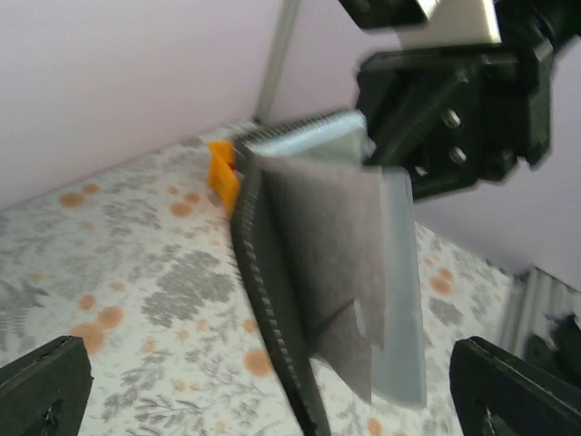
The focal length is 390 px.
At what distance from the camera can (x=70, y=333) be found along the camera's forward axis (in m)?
0.464

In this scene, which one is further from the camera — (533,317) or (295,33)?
(295,33)

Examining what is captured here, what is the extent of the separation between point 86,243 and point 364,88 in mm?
506

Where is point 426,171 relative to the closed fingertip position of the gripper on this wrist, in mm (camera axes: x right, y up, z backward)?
(78, 59, -122)

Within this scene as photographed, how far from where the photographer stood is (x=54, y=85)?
0.531 m

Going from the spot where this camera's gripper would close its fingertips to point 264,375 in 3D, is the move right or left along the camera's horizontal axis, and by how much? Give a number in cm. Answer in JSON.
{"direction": "left", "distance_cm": 2.9}

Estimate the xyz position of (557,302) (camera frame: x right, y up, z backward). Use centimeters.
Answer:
(51.6, -16.3, -79.3)

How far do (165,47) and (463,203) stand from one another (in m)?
0.682

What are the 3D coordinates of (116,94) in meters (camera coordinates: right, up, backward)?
(-0.289, 0.206, -0.631)

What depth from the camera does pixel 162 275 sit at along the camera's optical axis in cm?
56.9

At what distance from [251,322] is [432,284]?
0.357 meters

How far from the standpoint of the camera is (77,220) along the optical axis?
0.598m

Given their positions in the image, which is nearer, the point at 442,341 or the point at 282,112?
the point at 442,341

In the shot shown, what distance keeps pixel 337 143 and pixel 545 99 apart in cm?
10.0

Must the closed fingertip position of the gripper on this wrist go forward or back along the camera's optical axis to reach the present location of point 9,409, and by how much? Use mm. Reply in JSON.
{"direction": "back", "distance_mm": 27}

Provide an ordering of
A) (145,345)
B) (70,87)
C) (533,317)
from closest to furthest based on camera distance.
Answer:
1. (145,345)
2. (70,87)
3. (533,317)

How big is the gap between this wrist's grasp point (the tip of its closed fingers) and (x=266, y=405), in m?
0.427

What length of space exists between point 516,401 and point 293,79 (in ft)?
3.160

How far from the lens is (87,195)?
64.4 cm

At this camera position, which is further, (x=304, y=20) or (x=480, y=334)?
(x=304, y=20)

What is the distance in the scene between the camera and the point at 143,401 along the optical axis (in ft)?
1.424

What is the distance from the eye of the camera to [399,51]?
0.222 meters

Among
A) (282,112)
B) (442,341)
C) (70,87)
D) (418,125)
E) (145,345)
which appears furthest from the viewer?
(282,112)

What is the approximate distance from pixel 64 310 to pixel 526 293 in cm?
80.4

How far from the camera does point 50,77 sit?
52.0 centimetres

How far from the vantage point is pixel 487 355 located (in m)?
0.087

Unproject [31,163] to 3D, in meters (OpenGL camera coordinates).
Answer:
(-0.396, 0.082, -0.569)
